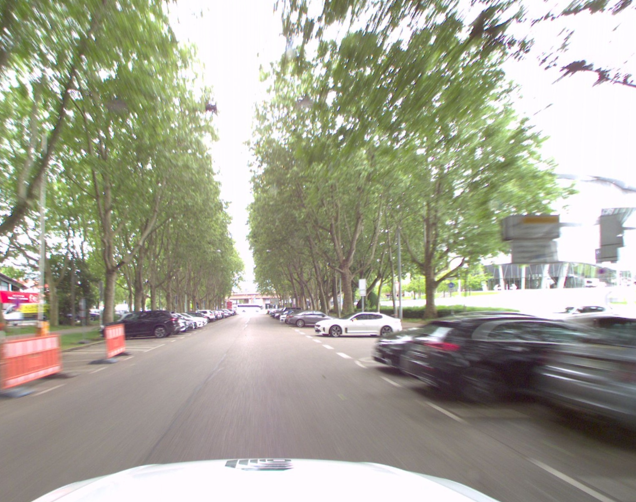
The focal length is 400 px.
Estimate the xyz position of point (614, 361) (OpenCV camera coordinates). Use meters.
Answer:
(3.27, 1.26, 5.04)

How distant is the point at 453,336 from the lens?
692 centimetres

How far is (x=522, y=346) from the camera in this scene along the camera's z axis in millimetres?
6952

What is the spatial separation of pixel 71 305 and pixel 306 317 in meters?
22.6

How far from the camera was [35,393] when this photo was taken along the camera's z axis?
6.88m

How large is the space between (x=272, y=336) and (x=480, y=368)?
51.5ft

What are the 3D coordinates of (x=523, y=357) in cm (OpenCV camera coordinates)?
(319, 171, 688)

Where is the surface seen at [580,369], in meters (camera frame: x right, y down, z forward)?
(3.16, 1.47, 5.42)

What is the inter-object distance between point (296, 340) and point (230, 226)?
41994 mm

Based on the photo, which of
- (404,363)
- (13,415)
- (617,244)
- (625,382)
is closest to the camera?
(625,382)

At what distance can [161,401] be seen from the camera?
617 centimetres

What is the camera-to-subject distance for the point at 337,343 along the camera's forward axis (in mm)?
17965

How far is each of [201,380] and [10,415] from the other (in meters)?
3.59

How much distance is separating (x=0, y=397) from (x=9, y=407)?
96 cm

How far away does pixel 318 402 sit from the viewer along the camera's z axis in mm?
6352

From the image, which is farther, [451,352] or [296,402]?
[451,352]

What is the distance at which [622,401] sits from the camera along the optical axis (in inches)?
187

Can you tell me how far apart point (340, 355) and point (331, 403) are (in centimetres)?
680

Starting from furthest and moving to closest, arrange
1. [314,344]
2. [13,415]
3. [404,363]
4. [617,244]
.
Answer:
[314,344] → [617,244] → [404,363] → [13,415]

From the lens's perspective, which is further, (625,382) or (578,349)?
(578,349)

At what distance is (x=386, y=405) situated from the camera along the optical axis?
6.40 m

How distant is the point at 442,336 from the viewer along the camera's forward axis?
23.1ft

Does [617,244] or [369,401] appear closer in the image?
[369,401]
